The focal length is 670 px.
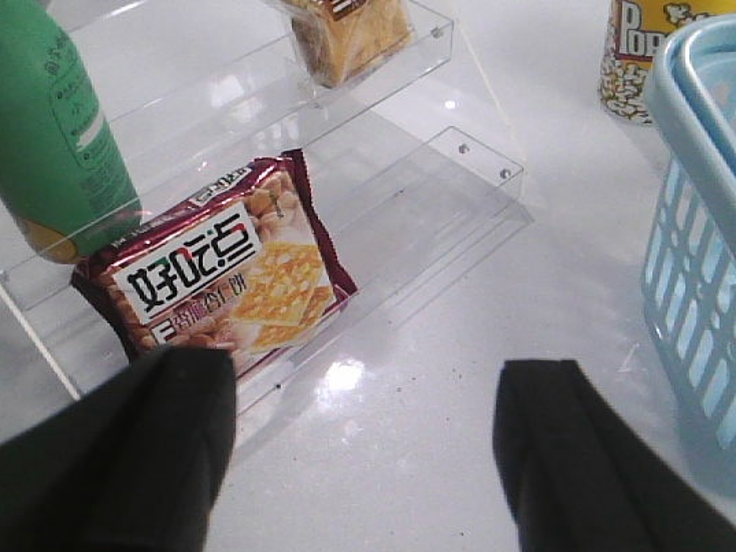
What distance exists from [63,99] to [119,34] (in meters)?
0.481

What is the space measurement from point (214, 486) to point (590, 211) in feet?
1.560

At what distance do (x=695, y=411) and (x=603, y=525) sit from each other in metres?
0.367

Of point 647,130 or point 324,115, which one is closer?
point 324,115

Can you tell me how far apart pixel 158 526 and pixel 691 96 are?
1.042 ft

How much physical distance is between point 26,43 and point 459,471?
316 mm

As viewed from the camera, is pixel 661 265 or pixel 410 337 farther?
pixel 410 337

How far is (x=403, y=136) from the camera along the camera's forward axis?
0.601m

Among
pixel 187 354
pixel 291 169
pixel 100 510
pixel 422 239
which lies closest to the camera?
pixel 100 510

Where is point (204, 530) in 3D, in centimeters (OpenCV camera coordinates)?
(-2.3, 3.6, 9.8)

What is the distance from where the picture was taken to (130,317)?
36.2cm

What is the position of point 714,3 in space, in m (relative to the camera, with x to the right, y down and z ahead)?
(0.254, -0.200, 0.485)

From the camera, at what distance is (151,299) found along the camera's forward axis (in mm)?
363

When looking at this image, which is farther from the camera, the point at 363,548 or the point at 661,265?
the point at 661,265

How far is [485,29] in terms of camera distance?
0.704 m

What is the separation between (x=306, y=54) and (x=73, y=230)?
0.647 ft

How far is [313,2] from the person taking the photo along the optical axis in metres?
0.412

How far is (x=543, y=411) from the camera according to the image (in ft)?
0.318

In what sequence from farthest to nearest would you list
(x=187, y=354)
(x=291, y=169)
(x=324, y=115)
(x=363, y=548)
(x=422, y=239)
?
(x=422, y=239) > (x=324, y=115) > (x=291, y=169) > (x=363, y=548) > (x=187, y=354)

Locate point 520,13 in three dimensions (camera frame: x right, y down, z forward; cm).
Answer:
(16.5, -28.6, 71.9)

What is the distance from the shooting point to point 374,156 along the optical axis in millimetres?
584

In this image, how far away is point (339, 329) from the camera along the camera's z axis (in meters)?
0.468

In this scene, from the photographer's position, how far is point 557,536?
0.079 metres
